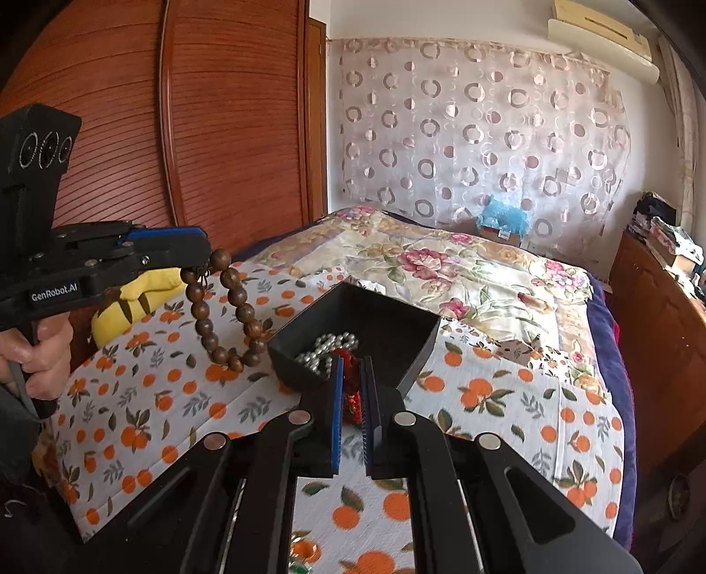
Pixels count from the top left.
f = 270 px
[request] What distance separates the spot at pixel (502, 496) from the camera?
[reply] ~4 cm.
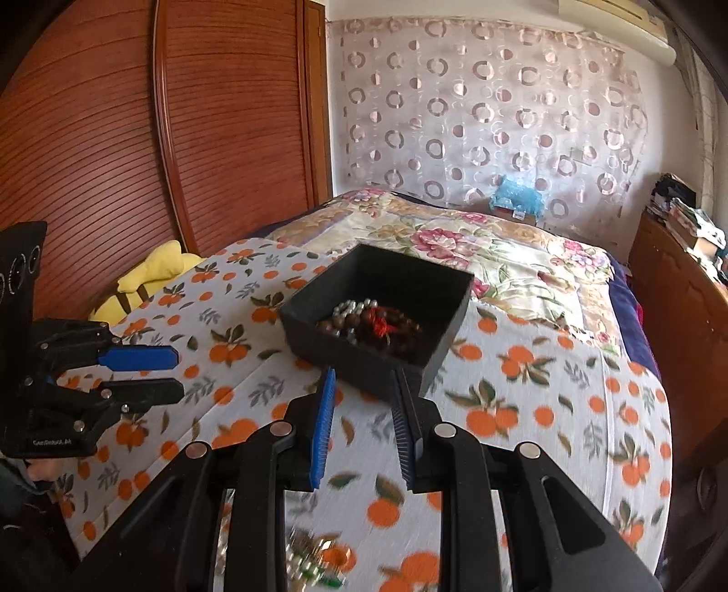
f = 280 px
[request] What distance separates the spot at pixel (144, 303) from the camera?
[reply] ~33 cm.
